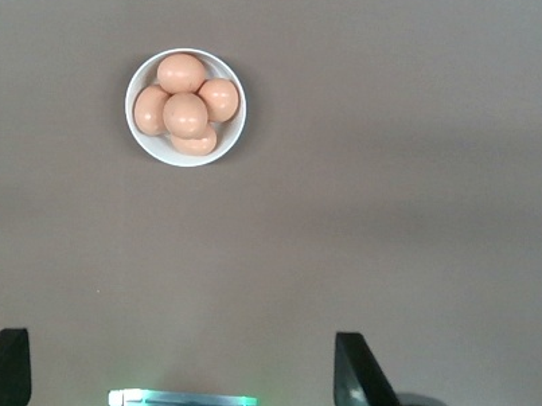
distance, fingertips to the bowl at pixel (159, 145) ... 0.382 metres.
approach-axis distance from fingertips to the brown egg at pixel (180, 70) ... 0.352 metres.
left/right shift for the brown egg at pixel (180, 70) ... 0.025 metres to the left.
